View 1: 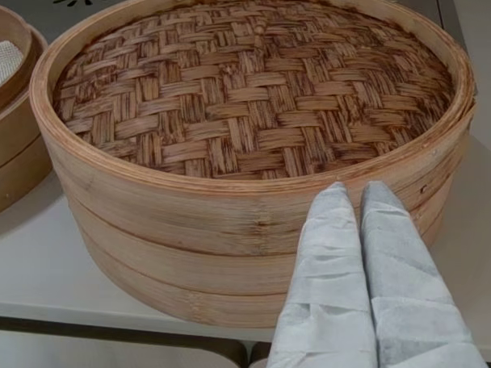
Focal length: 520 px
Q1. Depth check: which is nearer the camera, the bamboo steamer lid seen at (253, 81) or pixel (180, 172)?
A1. Pixel (180, 172)

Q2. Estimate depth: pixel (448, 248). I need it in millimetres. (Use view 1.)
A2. 363 mm

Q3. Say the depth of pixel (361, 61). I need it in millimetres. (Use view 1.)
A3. 339 mm

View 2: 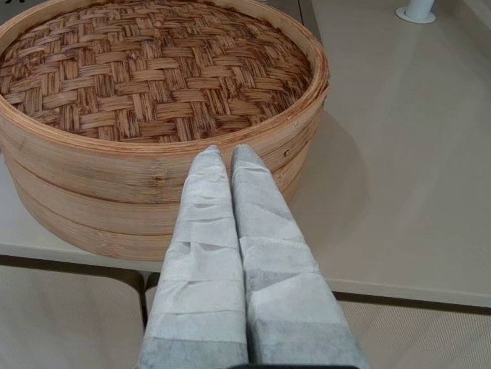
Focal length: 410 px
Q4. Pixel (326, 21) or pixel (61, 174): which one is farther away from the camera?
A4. Pixel (326, 21)

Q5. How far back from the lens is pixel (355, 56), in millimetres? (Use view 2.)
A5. 595 mm

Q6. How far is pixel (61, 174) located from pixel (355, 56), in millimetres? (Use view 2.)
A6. 465 mm

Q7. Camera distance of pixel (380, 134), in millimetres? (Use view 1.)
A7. 291 mm

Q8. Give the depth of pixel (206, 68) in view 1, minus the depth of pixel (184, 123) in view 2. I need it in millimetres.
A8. 65 mm

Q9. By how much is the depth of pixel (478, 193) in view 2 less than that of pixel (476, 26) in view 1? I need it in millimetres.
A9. 209 mm

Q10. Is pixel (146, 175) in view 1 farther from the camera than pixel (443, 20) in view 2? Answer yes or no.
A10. No

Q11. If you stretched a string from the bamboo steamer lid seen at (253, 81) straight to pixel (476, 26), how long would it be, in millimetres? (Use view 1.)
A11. 438 mm

